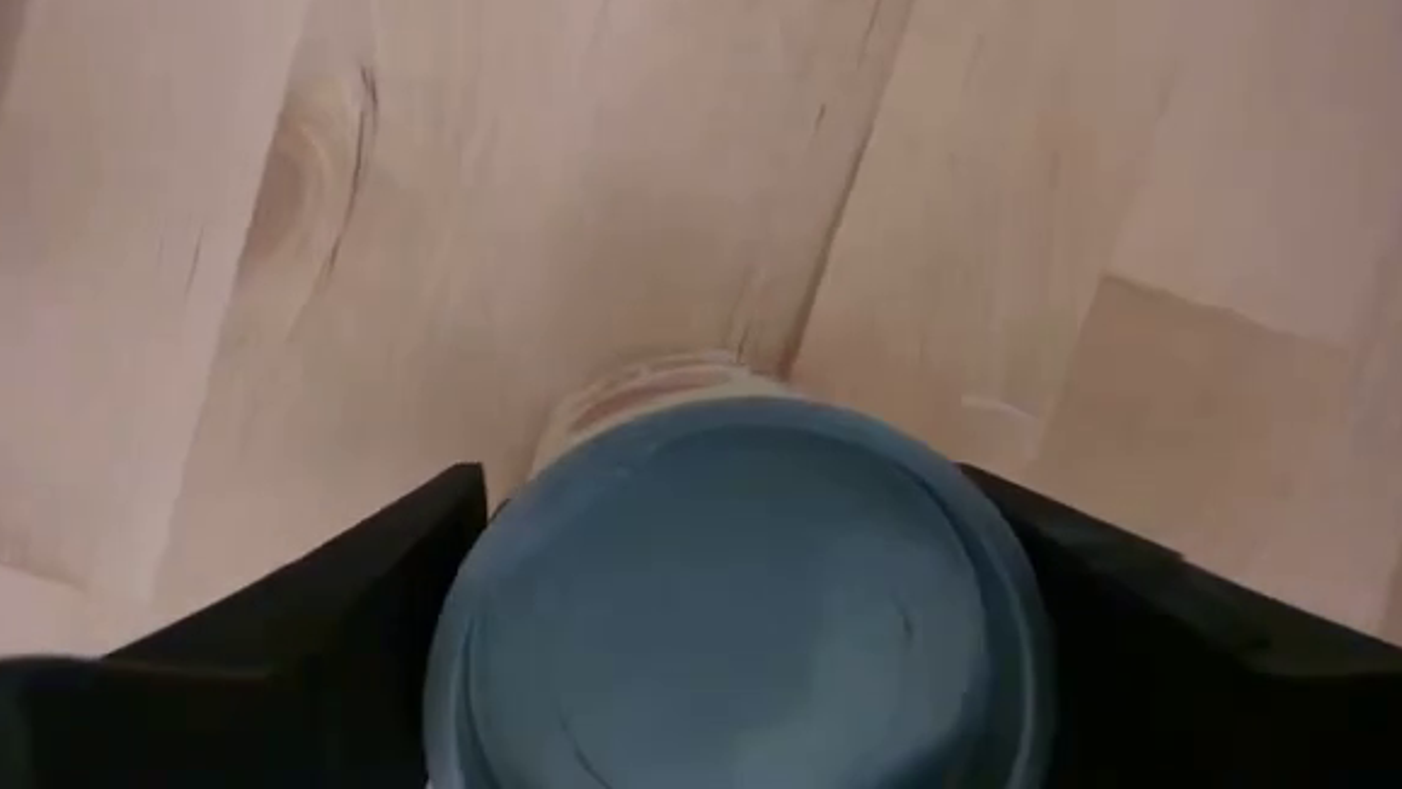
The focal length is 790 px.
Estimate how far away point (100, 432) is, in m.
0.129
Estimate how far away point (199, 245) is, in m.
0.126
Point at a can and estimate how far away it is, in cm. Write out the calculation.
Position in the image: (739, 572)
Edge pixels: (458, 571), (1032, 571)
Span in pixels = 1032 − 458 = 574 px
Actual span ≈ 5.8 cm
Depth = focal length × actual span / span in pixels = 790 × 5.8 / 574 = 8.0 cm
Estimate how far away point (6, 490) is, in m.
0.130
